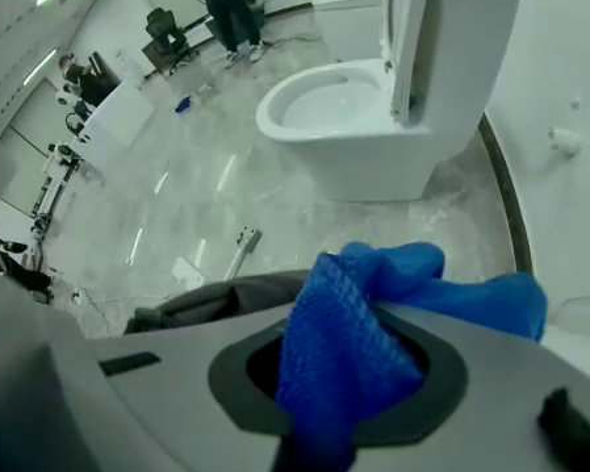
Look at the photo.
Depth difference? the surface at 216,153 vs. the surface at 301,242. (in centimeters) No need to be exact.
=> 41
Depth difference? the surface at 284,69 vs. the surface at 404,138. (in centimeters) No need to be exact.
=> 96
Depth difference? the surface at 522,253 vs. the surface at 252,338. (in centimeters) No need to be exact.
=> 30
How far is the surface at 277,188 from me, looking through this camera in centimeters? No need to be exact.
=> 89
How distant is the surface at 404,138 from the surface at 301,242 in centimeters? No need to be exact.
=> 52
